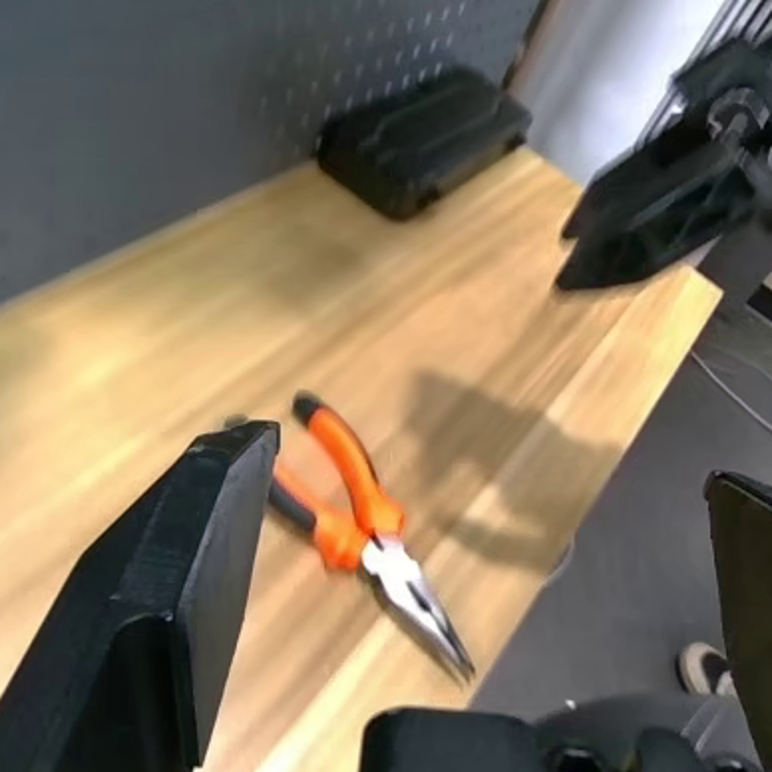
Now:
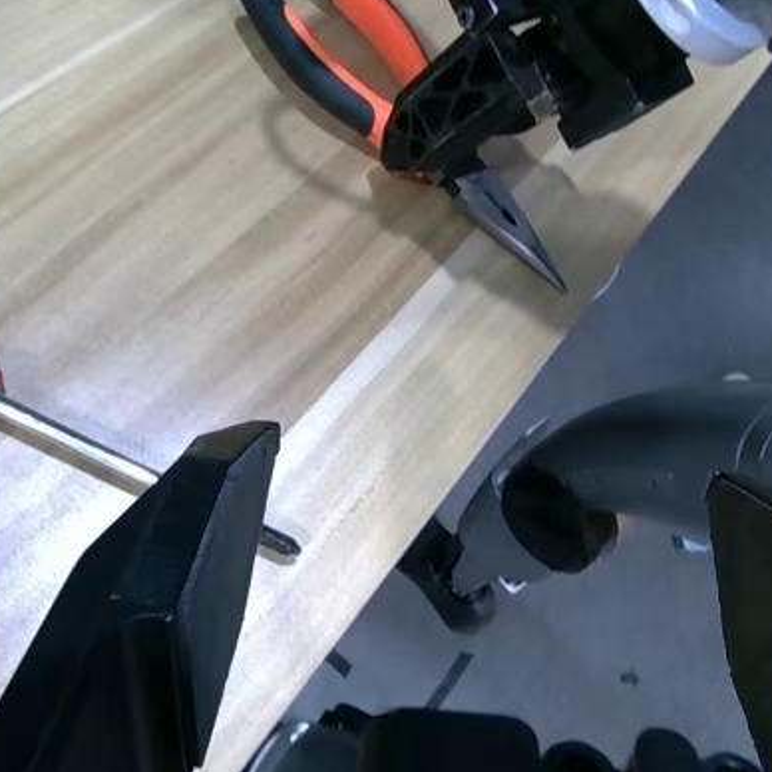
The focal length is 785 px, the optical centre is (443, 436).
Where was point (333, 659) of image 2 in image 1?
out of view
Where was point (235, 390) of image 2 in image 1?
hidden
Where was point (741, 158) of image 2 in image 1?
[675, 438]
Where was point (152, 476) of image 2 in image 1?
out of view
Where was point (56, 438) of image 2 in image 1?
out of view
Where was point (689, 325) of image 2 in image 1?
[647, 598]
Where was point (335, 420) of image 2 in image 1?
out of view
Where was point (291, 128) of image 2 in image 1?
hidden
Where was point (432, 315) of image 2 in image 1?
[363, 676]
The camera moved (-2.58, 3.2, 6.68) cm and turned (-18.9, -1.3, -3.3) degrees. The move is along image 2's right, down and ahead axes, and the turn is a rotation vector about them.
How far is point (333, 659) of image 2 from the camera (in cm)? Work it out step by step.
Match in image 1: out of view, so can't triangulate
Depth by eye ≈ 83.8 cm
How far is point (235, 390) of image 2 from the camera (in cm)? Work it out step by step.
Match in image 1: hidden, so can't triangulate
Depth by eye ≈ 25.8 cm
